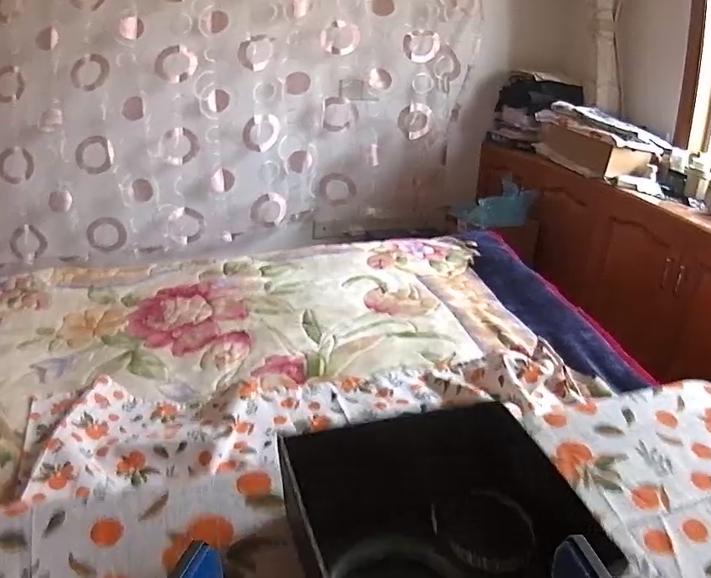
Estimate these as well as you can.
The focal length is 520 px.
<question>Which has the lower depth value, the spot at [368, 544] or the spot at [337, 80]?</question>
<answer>spot at [368, 544]</answer>
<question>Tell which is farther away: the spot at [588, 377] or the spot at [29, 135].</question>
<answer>spot at [29, 135]</answer>
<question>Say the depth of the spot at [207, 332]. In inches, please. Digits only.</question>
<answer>39.4</answer>
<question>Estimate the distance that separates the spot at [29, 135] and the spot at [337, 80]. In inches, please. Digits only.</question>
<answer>47.2</answer>
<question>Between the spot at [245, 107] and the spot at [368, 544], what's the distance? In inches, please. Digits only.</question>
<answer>74.8</answer>
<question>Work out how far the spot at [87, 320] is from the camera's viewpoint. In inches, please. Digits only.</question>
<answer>40.6</answer>
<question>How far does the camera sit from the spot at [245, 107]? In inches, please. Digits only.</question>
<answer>74.3</answer>
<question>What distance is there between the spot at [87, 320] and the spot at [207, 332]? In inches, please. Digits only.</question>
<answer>11.8</answer>
